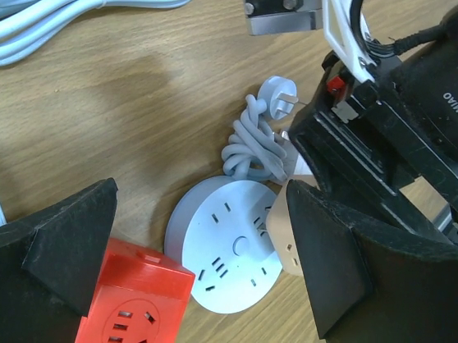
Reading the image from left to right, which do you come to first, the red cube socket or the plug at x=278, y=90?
The red cube socket.
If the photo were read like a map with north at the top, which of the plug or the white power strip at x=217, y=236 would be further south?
The white power strip.
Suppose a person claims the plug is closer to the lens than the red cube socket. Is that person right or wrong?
Wrong.
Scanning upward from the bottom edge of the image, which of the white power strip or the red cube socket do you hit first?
The red cube socket.
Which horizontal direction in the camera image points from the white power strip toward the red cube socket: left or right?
Left.
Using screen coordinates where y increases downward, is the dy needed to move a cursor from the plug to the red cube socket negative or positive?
Positive.
